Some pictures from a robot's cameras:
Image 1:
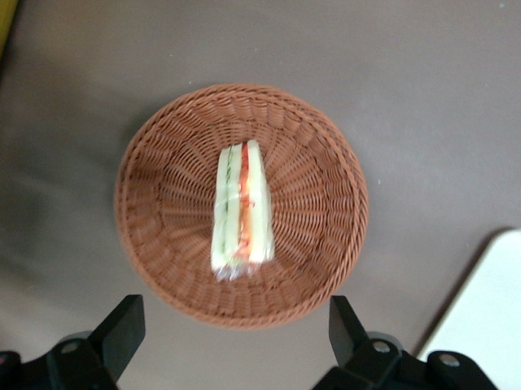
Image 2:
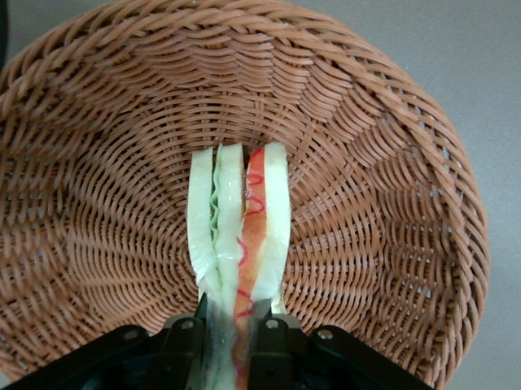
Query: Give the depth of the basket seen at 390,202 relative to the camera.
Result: 18.9 centimeters
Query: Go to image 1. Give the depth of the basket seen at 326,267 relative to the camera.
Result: 38.7 centimeters
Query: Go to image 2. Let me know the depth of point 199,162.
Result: 16.6 centimeters
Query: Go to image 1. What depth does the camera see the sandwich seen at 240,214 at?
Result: 31.7 centimeters
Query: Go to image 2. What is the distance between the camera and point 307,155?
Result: 19.0 centimeters
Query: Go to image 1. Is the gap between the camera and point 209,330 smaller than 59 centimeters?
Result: Yes
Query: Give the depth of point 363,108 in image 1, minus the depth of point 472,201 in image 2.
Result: 23.6 centimeters
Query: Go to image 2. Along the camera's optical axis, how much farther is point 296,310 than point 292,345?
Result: 10.8 centimeters
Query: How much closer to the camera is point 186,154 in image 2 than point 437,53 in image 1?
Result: 17.2 centimeters
